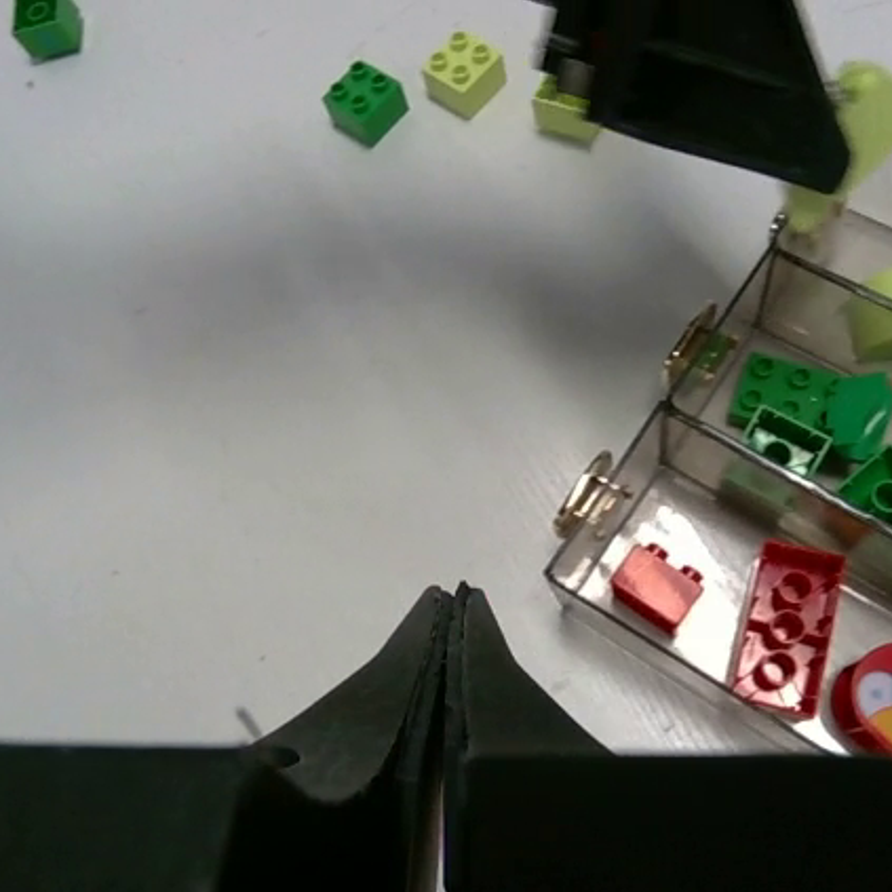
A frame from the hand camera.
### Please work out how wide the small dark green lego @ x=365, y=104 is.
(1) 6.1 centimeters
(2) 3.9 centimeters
2

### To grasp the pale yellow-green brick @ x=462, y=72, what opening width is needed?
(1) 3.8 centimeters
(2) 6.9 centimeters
1

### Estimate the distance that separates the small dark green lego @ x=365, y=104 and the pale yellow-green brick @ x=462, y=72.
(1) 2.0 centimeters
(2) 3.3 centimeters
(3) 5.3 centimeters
3

